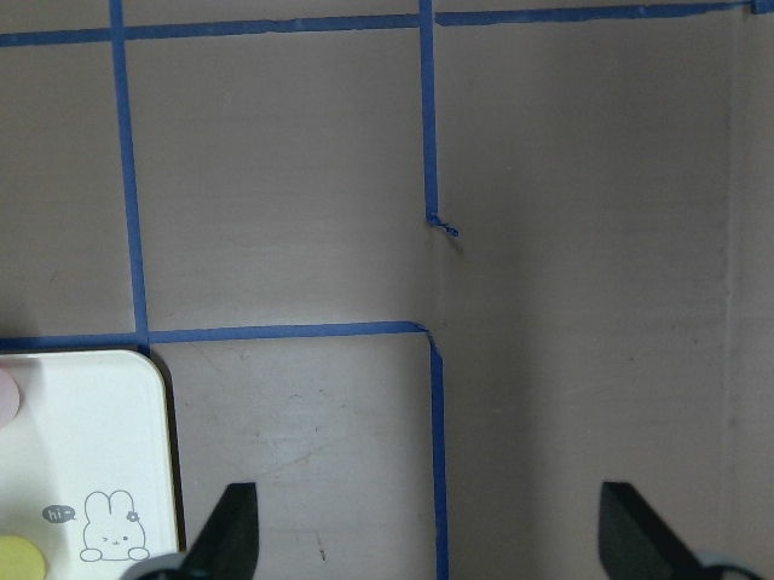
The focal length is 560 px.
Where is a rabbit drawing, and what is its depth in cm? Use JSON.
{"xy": [114, 534], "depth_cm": 47.5}
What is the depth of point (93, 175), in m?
0.447
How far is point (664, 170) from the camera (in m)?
0.446
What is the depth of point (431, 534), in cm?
47.6
